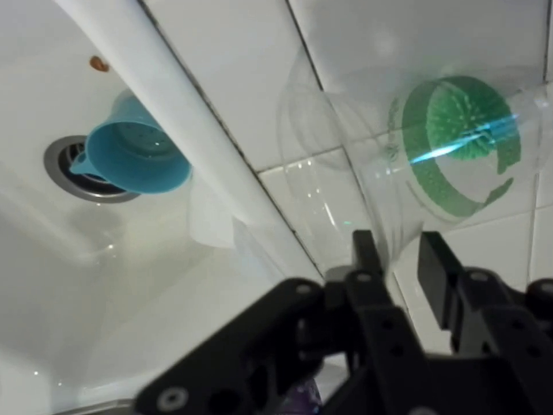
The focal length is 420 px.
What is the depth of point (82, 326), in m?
0.566
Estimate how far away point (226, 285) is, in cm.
52.6
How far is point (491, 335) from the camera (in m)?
0.094
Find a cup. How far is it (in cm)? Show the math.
Location: (130, 154)
Edge pixels: (95, 127), (166, 191)
Span in the image = sqrt((166 - 95)^2 + (191 - 127)^2) = 96 px
Physical span ≈ 9.3 cm
Depth = focal length * physical span / span in the image = 420 * 9.3 / 96 = 40.7 cm
